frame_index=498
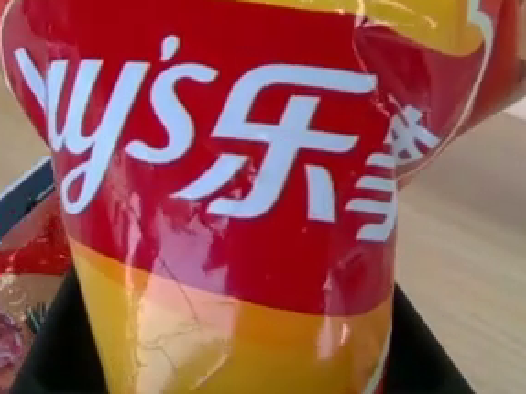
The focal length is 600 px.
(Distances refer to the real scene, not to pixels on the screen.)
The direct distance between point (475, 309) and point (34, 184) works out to 0.246m.
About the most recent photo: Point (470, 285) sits 0.354m from the camera.
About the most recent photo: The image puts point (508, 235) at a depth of 0.401m.
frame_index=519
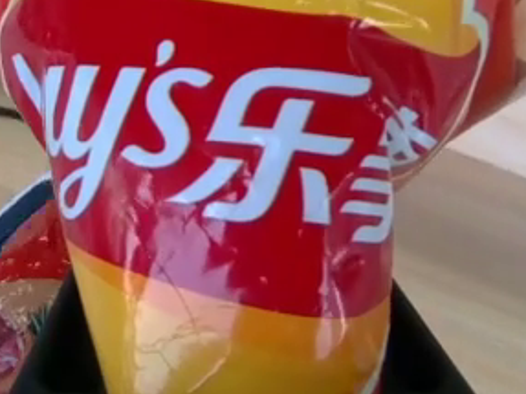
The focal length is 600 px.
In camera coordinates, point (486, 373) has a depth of 0.334m.
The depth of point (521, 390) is 0.332m.
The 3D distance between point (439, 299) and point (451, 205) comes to 0.103m.
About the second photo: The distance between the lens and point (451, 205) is 0.453m.
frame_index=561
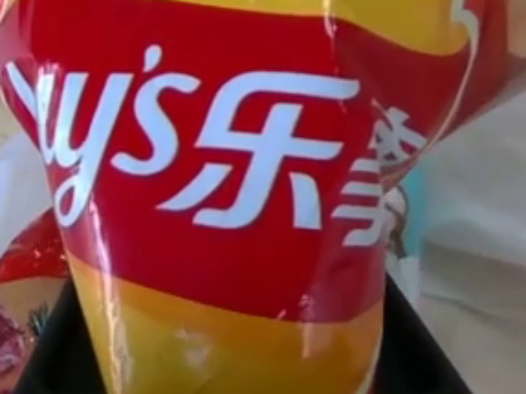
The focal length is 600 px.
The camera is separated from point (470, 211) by 0.248m.
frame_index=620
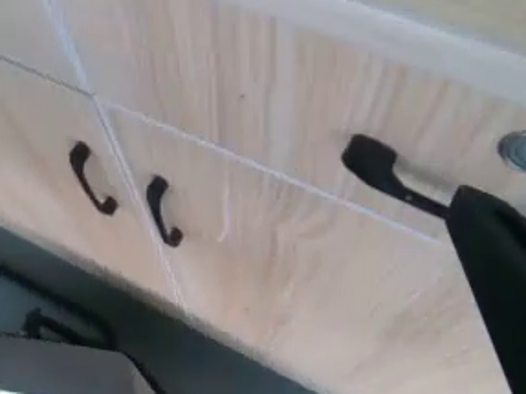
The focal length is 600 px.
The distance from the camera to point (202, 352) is 1.065m.
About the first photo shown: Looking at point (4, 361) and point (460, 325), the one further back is point (460, 325).
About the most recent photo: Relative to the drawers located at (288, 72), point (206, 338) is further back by 0.809m.
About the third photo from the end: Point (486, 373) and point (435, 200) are 0.151m apart.
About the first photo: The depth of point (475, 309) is 0.341m.
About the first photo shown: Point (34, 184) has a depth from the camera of 0.211m.
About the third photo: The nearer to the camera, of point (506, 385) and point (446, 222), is point (506, 385).
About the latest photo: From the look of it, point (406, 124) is 0.261m from the camera.
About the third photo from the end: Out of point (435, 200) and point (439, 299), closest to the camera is point (439, 299).
